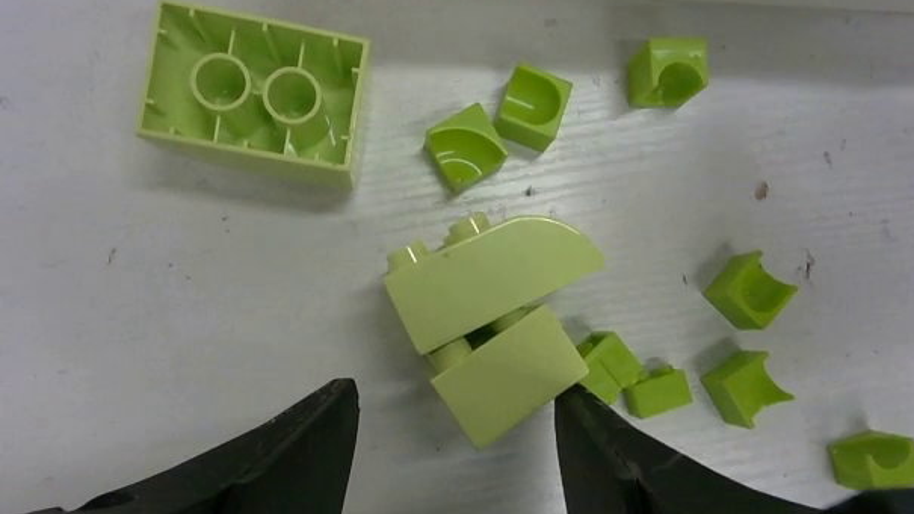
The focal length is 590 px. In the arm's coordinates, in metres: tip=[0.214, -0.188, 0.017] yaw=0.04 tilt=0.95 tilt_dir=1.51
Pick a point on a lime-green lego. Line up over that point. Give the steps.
Lime-green lego: at (670, 70)
Spot straight below the gripper: (464, 393)
Offset right in the picture ≈ 0.054 m
Offset up in the picture ≈ 0.085 m
Picture right, in the arm's axes = (cos(yaw), sin(yaw)) = (cos(0.04), sin(0.04)) = (0.999, 0.040)
Picture up, in the arm's axes = (-sin(yaw), cos(yaw)) = (-0.040, 0.999)
Move = offset right × picture right + offset up × picture up = 0.054 × (0.999, 0.040) + 0.085 × (-0.040, 0.999) = (0.051, 0.087) m
Target = tip + move = (0.214, -0.188) + (0.051, 0.087) = (0.265, -0.101) m
Length of the move = √(0.051² + 0.087²) = 0.101 m
Already lined up (within 0.02 m)? 0.101 ≥ 0.02, so no
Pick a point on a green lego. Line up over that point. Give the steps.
Green lego: at (535, 100)
Spot straight below the gripper: (464, 393)
Offset right in the picture ≈ 0.019 m
Offset up in the picture ≈ 0.076 m
Picture right, in the arm's axes = (cos(yaw), sin(yaw)) = (cos(0.04), sin(0.04)) = (0.999, 0.040)
Picture up, in the arm's axes = (-sin(yaw), cos(yaw)) = (-0.040, 0.999)
Move = offset right × picture right + offset up × picture up = 0.019 × (0.999, 0.040) + 0.076 × (-0.040, 0.999) = (0.016, 0.077) m
Target = tip + move = (0.214, -0.188) + (0.016, 0.077) = (0.230, -0.111) m
Length of the move = √(0.016² + 0.077²) = 0.079 m
Already lined up (within 0.02 m)? 0.079 ≥ 0.02, so no
